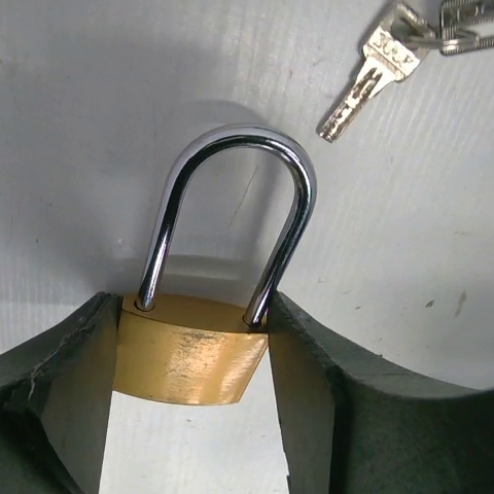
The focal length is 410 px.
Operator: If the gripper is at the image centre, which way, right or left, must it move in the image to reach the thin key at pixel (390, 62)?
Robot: Right.
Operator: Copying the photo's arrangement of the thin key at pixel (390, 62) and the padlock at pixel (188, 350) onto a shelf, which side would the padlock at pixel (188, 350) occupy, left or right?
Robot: Left.
